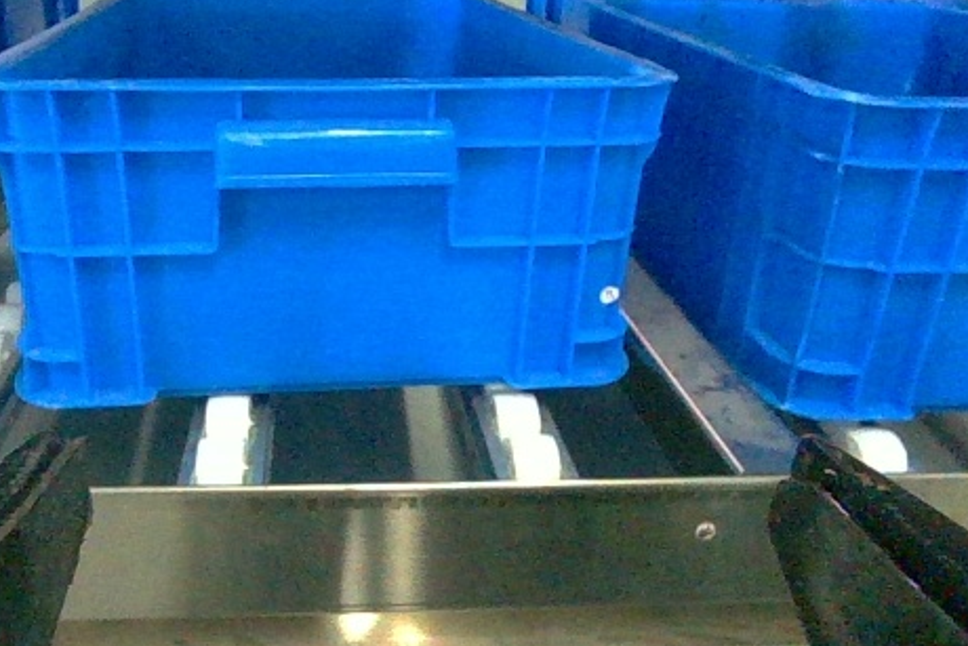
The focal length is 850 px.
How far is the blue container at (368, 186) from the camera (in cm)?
39.0
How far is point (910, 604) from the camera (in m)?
0.079
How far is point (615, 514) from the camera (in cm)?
33.8
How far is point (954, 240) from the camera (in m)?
0.380
